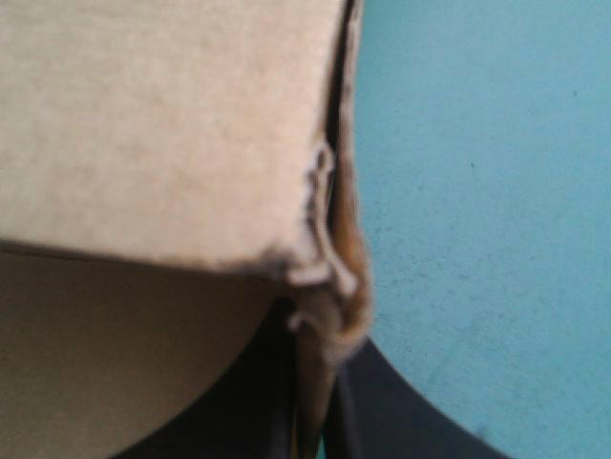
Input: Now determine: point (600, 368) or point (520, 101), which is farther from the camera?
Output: It's point (520, 101).
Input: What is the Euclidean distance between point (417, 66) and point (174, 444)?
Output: Around 291 millimeters, point to point.
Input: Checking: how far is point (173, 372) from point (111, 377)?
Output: It's about 27 millimeters.
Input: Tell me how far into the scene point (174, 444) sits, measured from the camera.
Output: Approximately 61 millimeters.
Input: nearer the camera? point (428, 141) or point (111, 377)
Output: The nearer one is point (111, 377).
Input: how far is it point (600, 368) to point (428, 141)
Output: About 146 millimeters.
